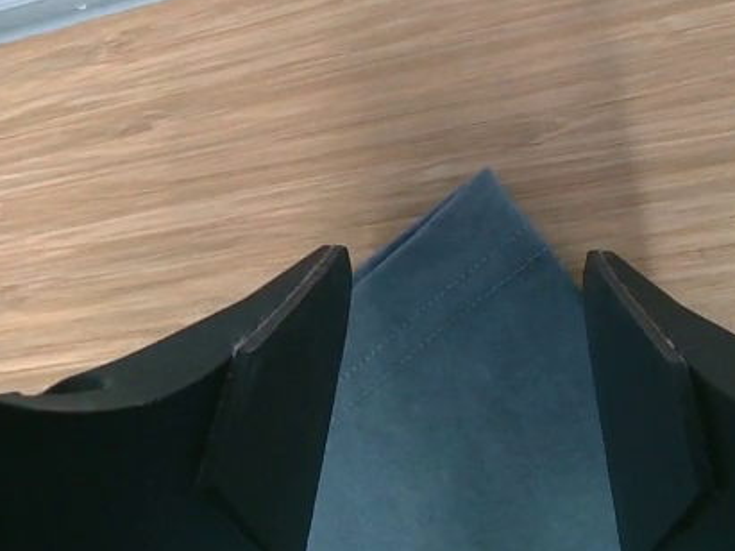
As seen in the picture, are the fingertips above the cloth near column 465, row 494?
Yes.
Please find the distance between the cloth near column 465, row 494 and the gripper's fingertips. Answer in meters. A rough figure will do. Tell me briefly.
Roughly 0.05 m.
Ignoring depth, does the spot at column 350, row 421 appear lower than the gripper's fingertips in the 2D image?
Yes.
